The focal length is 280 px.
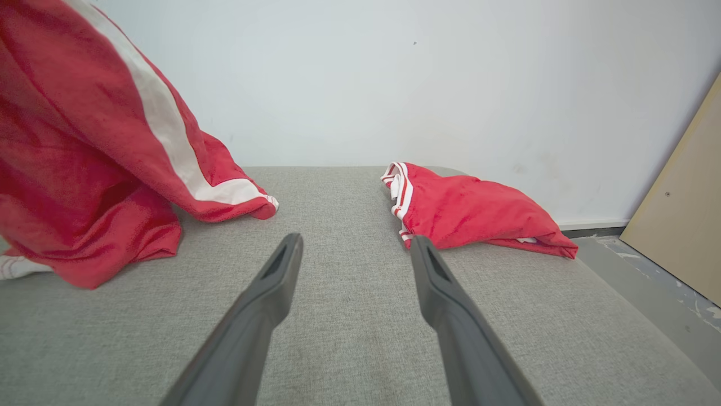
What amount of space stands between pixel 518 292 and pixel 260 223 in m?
0.258

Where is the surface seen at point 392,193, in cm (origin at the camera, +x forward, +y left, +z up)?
(31.6, -3.8, 1.1)

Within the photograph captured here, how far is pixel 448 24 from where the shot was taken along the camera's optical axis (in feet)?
1.825

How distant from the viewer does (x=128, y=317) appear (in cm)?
18.8

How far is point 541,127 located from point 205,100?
2.617ft

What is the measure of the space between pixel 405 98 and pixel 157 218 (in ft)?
1.734

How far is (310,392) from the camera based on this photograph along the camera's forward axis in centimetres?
16.6

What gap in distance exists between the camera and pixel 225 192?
280 mm

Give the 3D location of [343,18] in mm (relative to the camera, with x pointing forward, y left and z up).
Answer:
(521, 30, 351)

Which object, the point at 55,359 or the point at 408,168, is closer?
the point at 55,359

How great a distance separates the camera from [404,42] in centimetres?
55.9

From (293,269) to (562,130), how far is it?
877 millimetres

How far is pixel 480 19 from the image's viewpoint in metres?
0.560

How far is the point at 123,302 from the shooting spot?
196mm

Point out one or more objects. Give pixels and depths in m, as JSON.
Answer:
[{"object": "folded garment", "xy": [473, 205], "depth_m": 0.301}]

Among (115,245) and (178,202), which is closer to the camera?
(115,245)

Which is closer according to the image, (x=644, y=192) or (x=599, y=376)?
(x=599, y=376)

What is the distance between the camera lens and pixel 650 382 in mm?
191
